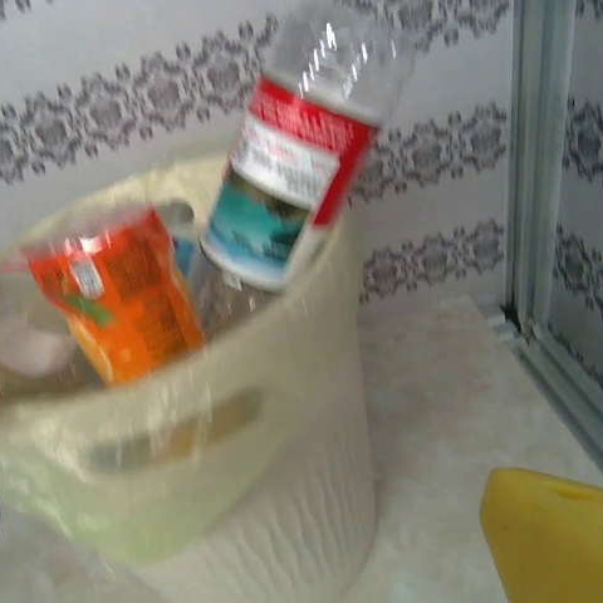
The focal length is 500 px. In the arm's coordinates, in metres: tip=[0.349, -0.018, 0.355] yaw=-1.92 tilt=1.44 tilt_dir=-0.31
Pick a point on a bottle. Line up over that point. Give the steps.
Bottle: pixel (338, 65)
Going straight down, the gripper lands: below the picture
Offset right in the picture ≈ 0.055 m
Offset up in the picture ≈ 0.167 m
Picture right, in the arm's axes = (cos(yaw), sin(yaw)) = (cos(-1.92), sin(-1.92)) = (-0.342, -0.940)
Picture up, in the arm's axes = (-sin(yaw), cos(yaw)) = (0.940, -0.342)
Move = offset right * picture right + offset up * picture up = 0.055 * (-0.342, -0.940) + 0.167 * (0.940, -0.342) = (0.138, -0.109) m
Goal = tip + move = (0.349, -0.018) + (0.138, -0.109) = (0.487, -0.127) m
Distance to move = sqrt(0.138^2 + (-0.109)^2) = 0.176 m
Lined up already (within 0.02 m)? 0.176 >= 0.02, so no
